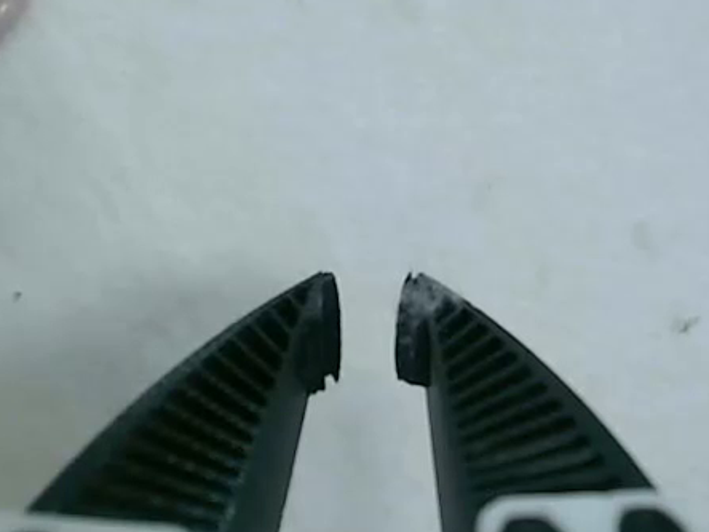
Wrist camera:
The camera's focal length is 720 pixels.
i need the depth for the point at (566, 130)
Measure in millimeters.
about 192 millimeters

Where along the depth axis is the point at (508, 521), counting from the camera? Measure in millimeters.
about 80 millimeters

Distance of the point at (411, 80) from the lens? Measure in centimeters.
about 18.4 centimeters

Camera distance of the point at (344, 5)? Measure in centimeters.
about 18.2 centimeters

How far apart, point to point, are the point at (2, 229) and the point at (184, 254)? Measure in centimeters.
about 3.8 centimeters

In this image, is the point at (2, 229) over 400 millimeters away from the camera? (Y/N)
N

